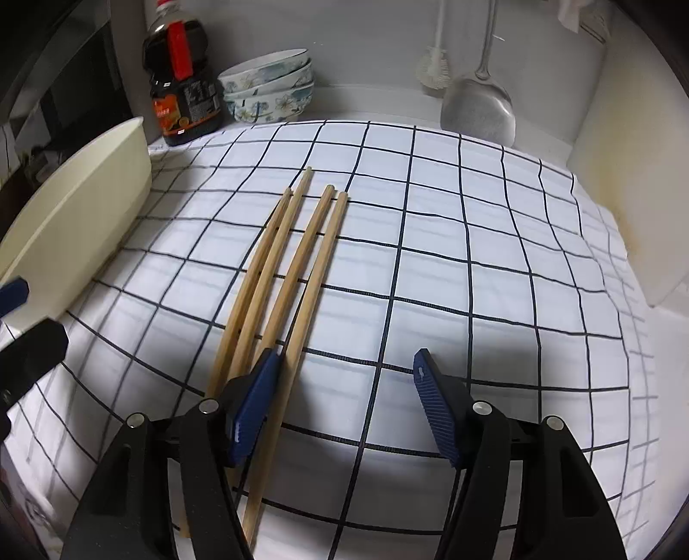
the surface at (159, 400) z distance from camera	0.11 metres.
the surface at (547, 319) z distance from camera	0.13 metres.
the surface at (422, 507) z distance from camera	0.08 metres.
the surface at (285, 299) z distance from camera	0.14 metres.
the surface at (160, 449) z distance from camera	0.06 metres.
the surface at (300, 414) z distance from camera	0.11 metres.
